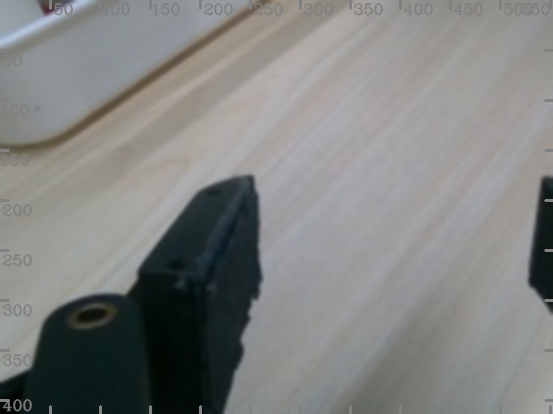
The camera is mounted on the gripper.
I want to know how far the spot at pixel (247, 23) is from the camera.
243 mm
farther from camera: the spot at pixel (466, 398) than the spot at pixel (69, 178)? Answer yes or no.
No
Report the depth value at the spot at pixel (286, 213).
184 mm
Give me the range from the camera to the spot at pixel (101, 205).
191 mm
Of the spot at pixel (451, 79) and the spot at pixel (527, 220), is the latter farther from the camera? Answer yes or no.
No
